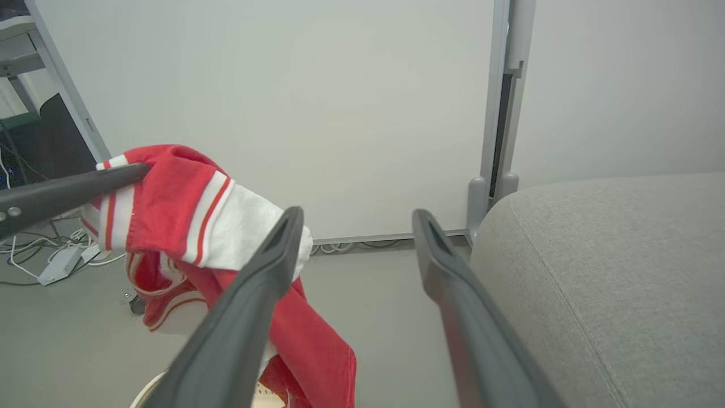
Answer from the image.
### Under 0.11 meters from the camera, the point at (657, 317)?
No.

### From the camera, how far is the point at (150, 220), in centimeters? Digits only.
16.0

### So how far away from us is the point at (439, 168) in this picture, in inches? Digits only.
27.1

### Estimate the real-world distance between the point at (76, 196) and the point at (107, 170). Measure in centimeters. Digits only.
2.2

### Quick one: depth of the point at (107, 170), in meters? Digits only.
0.163

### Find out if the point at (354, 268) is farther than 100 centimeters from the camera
No.

